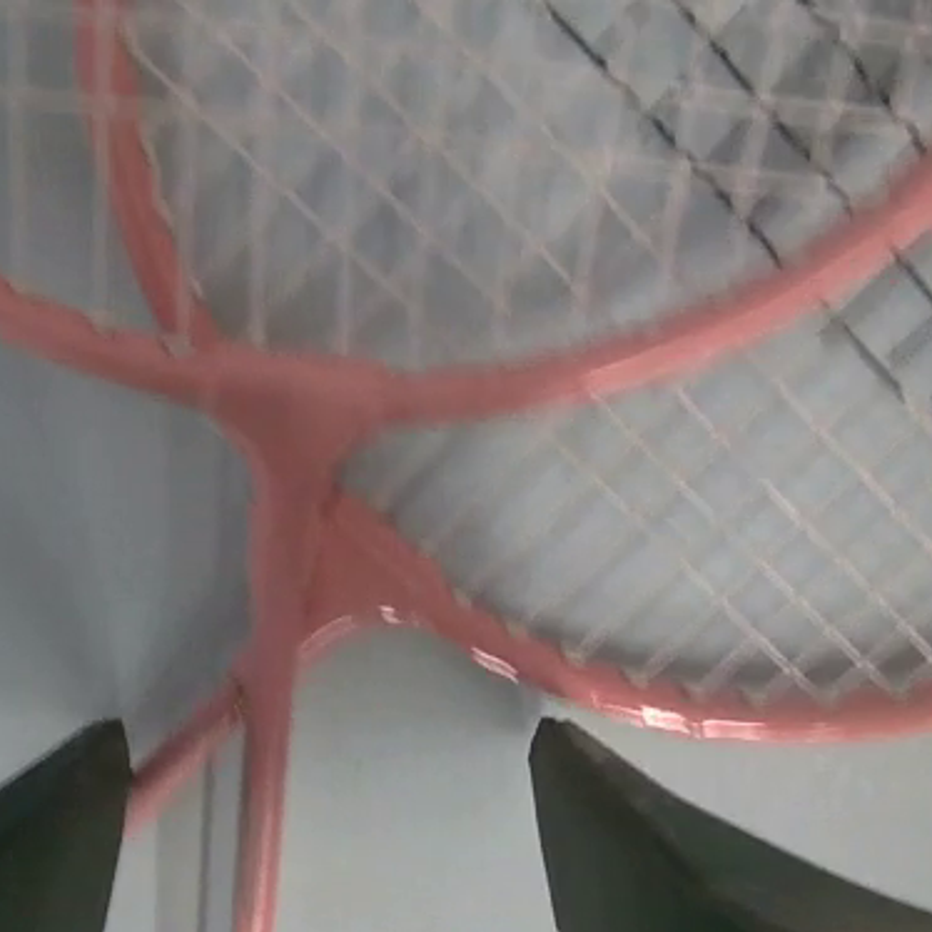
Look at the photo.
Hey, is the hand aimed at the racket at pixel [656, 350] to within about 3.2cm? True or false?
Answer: False.
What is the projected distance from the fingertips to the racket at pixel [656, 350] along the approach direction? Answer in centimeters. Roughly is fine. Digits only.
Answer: 2
